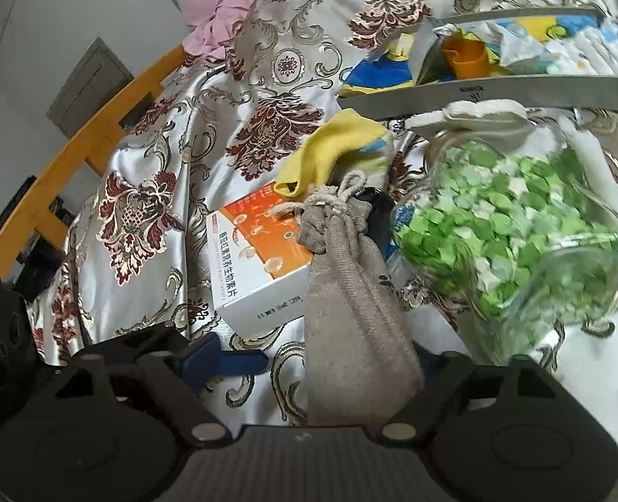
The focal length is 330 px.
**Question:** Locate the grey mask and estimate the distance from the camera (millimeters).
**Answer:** There isn't a grey mask in this view.

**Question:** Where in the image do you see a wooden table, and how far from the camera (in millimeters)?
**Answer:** The camera can't see the wooden table from here.

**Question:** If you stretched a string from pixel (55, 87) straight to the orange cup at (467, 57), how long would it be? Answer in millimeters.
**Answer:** Roughly 2221 mm.

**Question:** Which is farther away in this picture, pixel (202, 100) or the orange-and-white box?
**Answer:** It would be pixel (202, 100).

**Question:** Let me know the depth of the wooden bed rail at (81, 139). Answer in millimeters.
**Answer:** About 534 mm.

